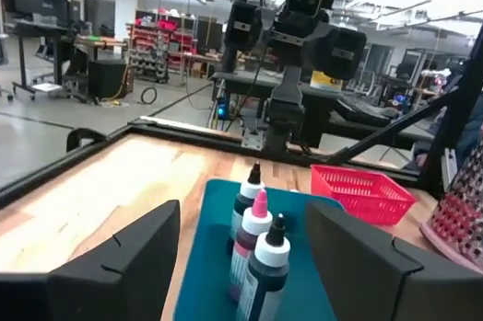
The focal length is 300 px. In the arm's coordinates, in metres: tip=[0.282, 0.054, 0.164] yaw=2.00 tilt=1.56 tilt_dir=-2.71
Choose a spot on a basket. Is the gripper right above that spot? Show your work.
Basket: at (374, 200)
Where the gripper would land: below the image
Offset right in the image: about 0.260 m
Offset up in the image: about 0.328 m
Image right, in the arm's axes = (cos(yaw), sin(yaw)) = (cos(2.00), sin(2.00)) = (-0.416, 0.909)
Image up, in the arm's axes = (-sin(yaw), cos(yaw)) = (-0.909, -0.416)
Move = offset right * image right + offset up * image up = 0.260 * (-0.416, 0.909) + 0.328 * (-0.909, -0.416) = (-0.406, 0.100) m
Target = tip + move = (0.282, 0.054) + (-0.406, 0.100) = (-0.124, 0.154) m
Length of the move = sqrt((-0.406)^2 + 0.100^2) = 0.418 m
Lined up (within 0.02 m)? 0.418 >= 0.02, so no
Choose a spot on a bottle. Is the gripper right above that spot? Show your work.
Bottle: at (267, 269)
Where the gripper would land: below the image
Offset right in the image: about 0.044 m
Offset up in the image: about 0.095 m
Image right, in the arm's axes = (cos(yaw), sin(yaw)) = (cos(2.00), sin(2.00)) = (-0.416, 0.909)
Image up, in the arm's axes = (-sin(yaw), cos(yaw)) = (-0.909, -0.416)
Move = offset right * image right + offset up * image up = 0.044 * (-0.416, 0.909) + 0.095 * (-0.909, -0.416) = (-0.105, 0.000) m
Target = tip + move = (0.282, 0.054) + (-0.105, 0.000) = (0.177, 0.054) m
Length of the move = sqrt((-0.105)^2 + 0.000^2) = 0.105 m
Lined up (within 0.02 m)? 0.105 >= 0.02, so no
